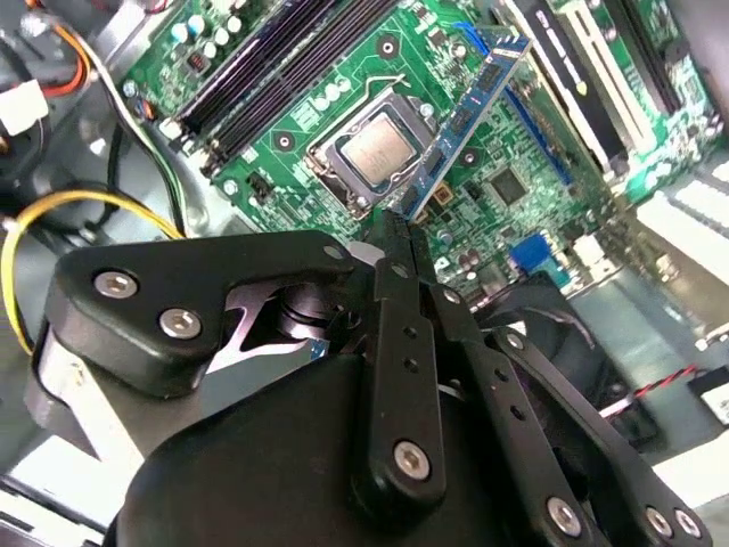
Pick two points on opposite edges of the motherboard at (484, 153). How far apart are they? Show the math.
Actual size ~ 30.0 cm
Opposite edges: (180, 153), (705, 153)
Size in the image = 705 - 180 = 525 px
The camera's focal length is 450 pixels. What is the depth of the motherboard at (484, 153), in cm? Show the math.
Distance = focal length * actual size / size in the image = 450 * 30.0 / 525 = 25.7 cm
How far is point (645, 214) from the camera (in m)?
0.265
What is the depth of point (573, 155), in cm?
20.5
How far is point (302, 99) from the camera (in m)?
0.245
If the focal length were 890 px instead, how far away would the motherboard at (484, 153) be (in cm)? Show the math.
Distance = focal length * actual size / size in the image = 890 * 30.0 / 525 = 50.9 cm
